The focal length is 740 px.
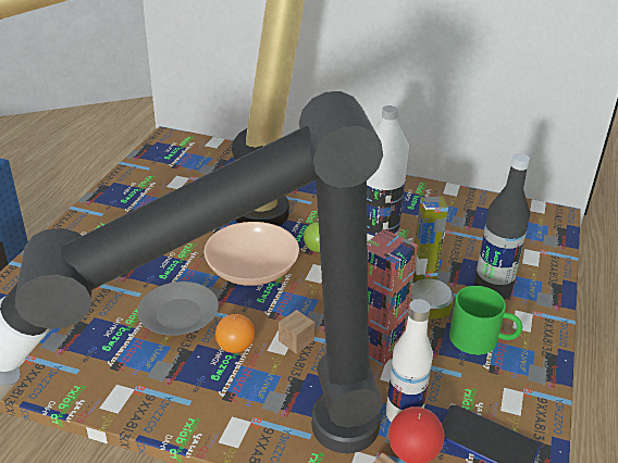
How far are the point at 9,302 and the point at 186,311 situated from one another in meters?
0.512

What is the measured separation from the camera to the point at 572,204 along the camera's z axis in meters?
1.689

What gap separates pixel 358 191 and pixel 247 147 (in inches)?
26.49

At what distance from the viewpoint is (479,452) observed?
1128mm

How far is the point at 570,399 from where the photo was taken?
1.226 meters

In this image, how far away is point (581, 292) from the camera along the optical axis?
2623 millimetres

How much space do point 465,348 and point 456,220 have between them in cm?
41.0

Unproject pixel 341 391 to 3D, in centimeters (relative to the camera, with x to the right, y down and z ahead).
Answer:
(4.6, 23.0, 106.6)

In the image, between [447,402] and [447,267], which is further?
[447,267]

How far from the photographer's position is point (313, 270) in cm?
148.5

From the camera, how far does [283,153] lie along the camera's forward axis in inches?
32.83

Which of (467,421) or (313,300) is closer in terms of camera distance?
(467,421)

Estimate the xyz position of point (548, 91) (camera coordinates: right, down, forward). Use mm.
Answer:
(518, -301, 1555)

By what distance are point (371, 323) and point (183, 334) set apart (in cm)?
33.1

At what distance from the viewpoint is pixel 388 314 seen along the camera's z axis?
1.208 meters

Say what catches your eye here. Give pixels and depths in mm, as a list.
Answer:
- bowl (251,252): 1518 mm
- bottle (387,177): 1429 mm
- plate (177,308): 1382 mm

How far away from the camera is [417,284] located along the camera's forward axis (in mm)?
1403
